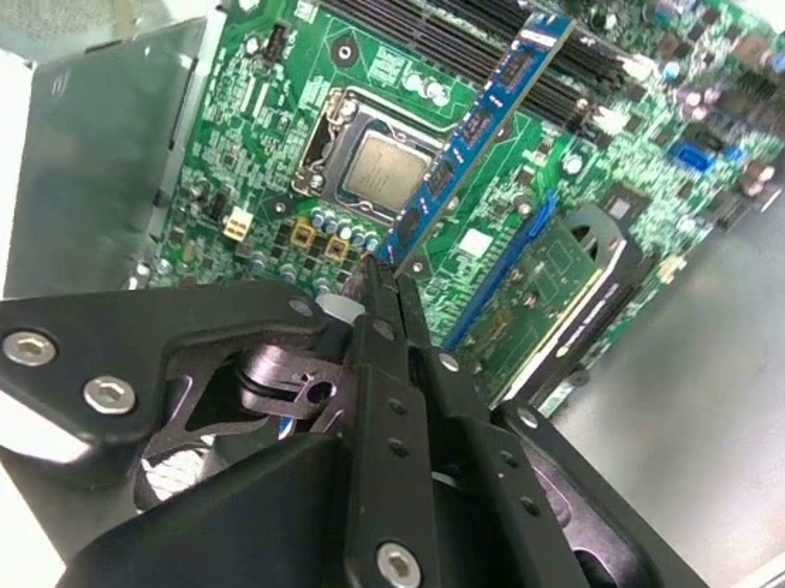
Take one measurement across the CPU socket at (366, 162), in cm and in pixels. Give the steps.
Real size ≈ 4.9 cm
Edge pixels: (348, 208), (391, 105)
Size in pixels = sqrt((391 - 348)^2 + (208 - 105)^2) = 112 px
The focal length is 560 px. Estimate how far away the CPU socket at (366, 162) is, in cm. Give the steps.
Depth = focal length * real size / size in pixels = 560 * 4.9 / 112 = 24.5 cm
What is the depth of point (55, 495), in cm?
7.0
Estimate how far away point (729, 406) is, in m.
0.233
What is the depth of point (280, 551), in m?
0.068
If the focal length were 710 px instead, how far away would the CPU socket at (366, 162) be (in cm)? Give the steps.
Depth = focal length * real size / size in pixels = 710 * 4.9 / 112 = 31.1 cm
